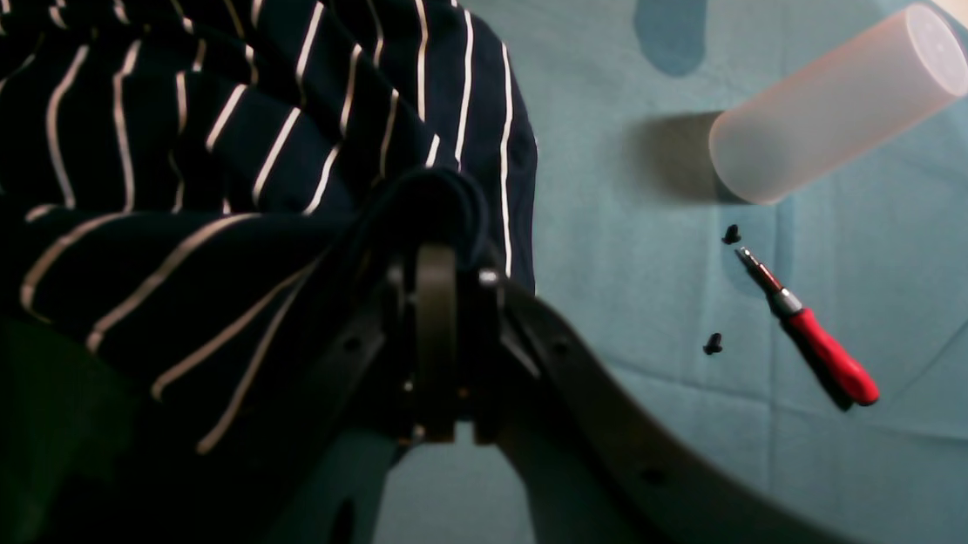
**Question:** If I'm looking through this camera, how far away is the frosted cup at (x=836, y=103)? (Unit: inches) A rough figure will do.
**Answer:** About 12 in.

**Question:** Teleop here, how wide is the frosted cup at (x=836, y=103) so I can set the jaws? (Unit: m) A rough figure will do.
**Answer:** About 0.07 m.

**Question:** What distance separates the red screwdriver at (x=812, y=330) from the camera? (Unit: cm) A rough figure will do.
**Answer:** About 36 cm.

